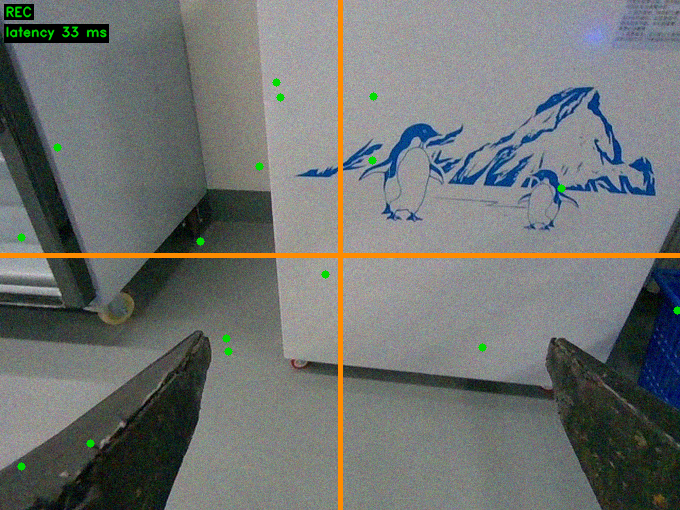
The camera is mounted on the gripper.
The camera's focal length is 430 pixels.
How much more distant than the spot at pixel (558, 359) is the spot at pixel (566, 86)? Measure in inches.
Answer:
The spot at pixel (566, 86) is more remote from the camera than the spot at pixel (558, 359) by 13.4 inches.
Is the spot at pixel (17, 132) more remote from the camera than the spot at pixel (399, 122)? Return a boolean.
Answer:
True
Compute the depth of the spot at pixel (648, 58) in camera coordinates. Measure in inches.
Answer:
The depth of the spot at pixel (648, 58) is 16.3 inches.
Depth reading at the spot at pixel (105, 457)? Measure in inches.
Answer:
By my estimate, the spot at pixel (105, 457) is 2.5 inches from the camera.
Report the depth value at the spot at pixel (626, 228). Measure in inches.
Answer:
The photo places the spot at pixel (626, 228) at a depth of 19.7 inches.
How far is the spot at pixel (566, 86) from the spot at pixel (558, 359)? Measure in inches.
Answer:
Measured in 3D, the distance from the spot at pixel (566, 86) to the spot at pixel (558, 359) is 17.2 inches.
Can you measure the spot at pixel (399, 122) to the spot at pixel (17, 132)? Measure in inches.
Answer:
Measured point to point, the spot at pixel (399, 122) and the spot at pixel (17, 132) are 20.5 inches apart.
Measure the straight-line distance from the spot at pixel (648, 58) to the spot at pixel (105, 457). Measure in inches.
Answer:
The Euclidean distance from the spot at pixel (648, 58) to the spot at pixel (105, 457) measures 21.2 inches.
